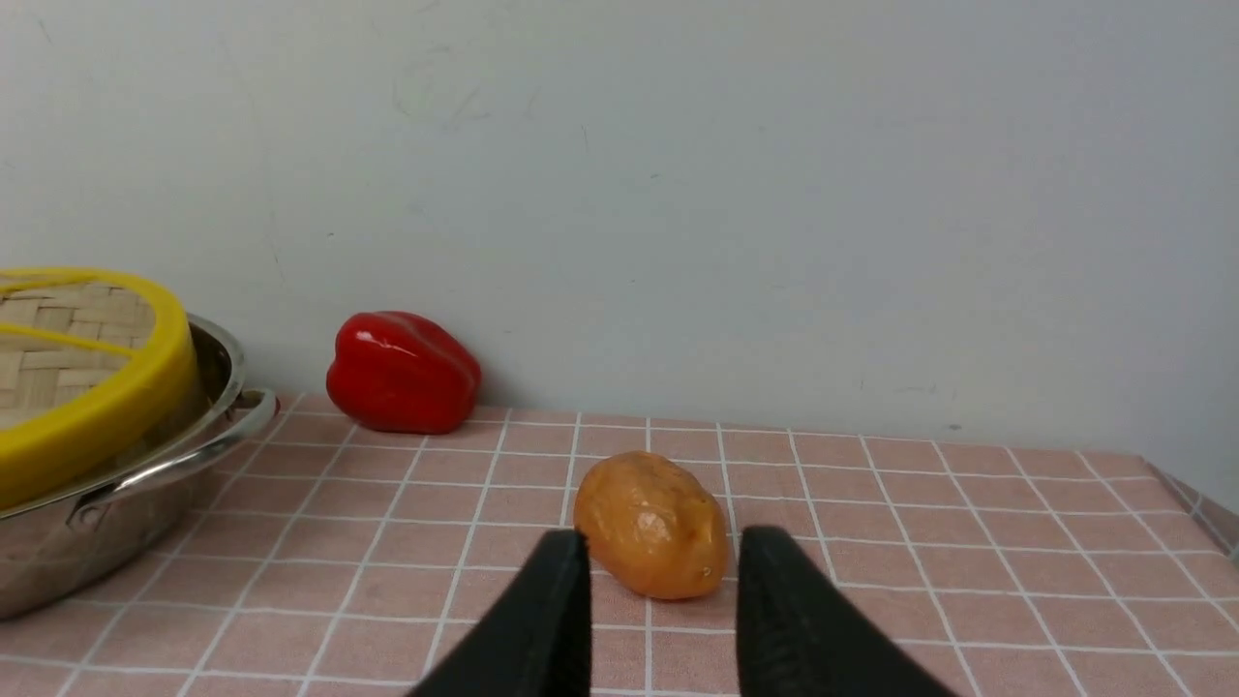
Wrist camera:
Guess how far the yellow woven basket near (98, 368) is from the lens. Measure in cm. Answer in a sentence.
The distance from the camera to the yellow woven basket near (98, 368) comes out to 41.1 centimetres.
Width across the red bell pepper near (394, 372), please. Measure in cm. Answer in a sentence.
The red bell pepper near (394, 372) is approximately 8.9 centimetres in width.
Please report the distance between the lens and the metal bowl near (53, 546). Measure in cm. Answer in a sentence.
Seen from the camera, the metal bowl near (53, 546) lies at a depth of 37.3 centimetres.
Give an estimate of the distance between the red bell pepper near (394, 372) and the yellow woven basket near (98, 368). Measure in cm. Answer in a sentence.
The distance separating the red bell pepper near (394, 372) and the yellow woven basket near (98, 368) is roughly 16.5 centimetres.
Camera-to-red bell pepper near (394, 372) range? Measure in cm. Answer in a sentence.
The scene depth at the red bell pepper near (394, 372) is 54.2 centimetres.
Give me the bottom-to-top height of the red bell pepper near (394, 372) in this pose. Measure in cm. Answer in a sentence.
As it sits, the red bell pepper near (394, 372) is 7.1 centimetres tall.
